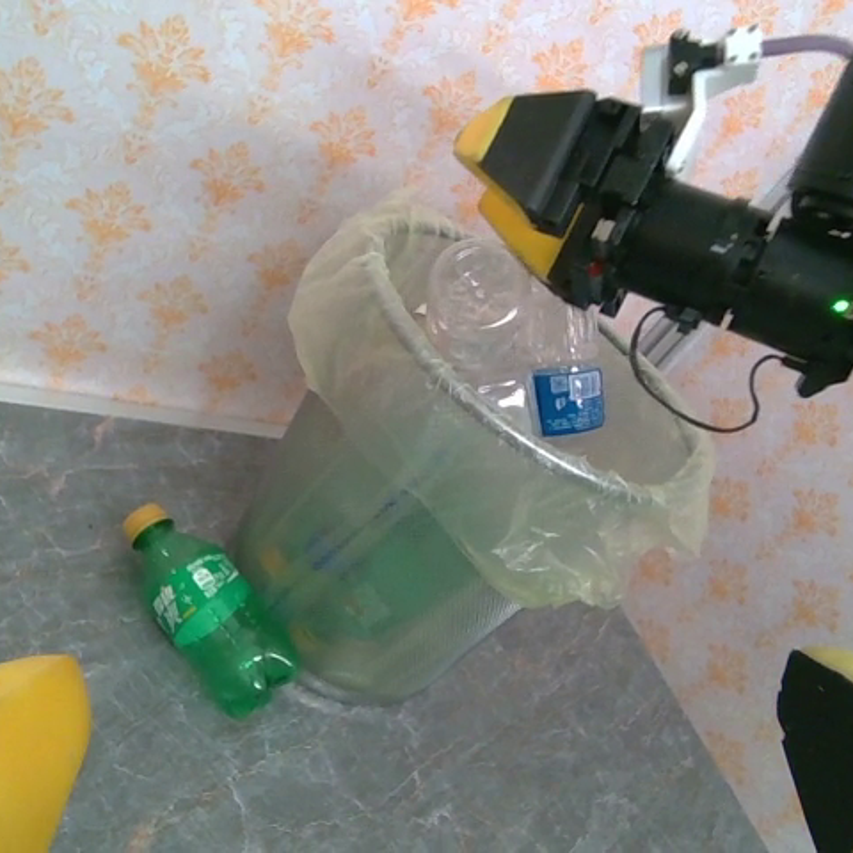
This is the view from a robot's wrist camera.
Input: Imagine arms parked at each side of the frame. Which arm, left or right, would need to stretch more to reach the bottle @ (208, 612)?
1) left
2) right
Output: 2
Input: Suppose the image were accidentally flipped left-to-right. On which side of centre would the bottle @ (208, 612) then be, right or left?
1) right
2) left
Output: 1
